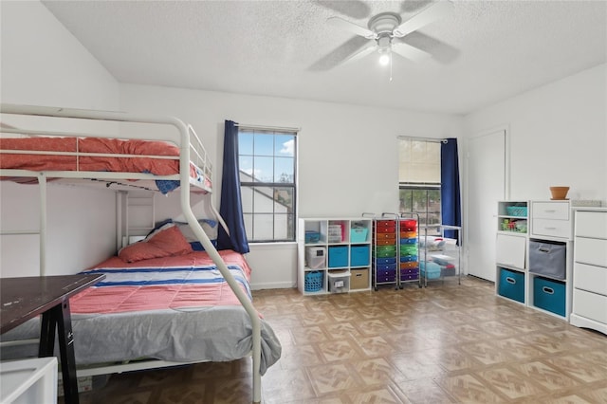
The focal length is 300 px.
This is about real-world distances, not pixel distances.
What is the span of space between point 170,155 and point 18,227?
4.30 ft

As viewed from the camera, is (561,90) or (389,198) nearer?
(561,90)

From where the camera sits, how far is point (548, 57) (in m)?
2.86

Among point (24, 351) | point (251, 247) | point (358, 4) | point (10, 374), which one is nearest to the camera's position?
point (10, 374)

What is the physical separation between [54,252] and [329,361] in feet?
7.56

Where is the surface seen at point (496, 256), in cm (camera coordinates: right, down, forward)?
(239, 68, 369)

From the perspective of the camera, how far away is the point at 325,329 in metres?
2.70

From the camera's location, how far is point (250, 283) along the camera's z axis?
156 inches

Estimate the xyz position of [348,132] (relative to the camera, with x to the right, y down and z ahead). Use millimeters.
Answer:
(649, -1005, 4285)

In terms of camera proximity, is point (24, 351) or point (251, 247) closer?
point (24, 351)

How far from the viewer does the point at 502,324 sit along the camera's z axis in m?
2.82

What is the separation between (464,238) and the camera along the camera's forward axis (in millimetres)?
4684

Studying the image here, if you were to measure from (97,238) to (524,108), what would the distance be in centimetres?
521

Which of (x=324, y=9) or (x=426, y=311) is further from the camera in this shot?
(x=426, y=311)

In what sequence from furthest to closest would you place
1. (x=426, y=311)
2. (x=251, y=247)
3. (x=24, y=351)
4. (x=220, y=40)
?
(x=251, y=247) > (x=426, y=311) > (x=220, y=40) > (x=24, y=351)

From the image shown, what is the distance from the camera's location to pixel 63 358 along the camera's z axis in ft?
3.84

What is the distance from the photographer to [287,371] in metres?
2.05

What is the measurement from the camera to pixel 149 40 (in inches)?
103

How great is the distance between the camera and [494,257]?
13.8 ft

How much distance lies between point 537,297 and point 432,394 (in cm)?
229

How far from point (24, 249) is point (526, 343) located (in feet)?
12.7

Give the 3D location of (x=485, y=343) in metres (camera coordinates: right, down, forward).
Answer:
(1.49, 1.16, 2.44)

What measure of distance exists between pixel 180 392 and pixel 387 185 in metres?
3.60
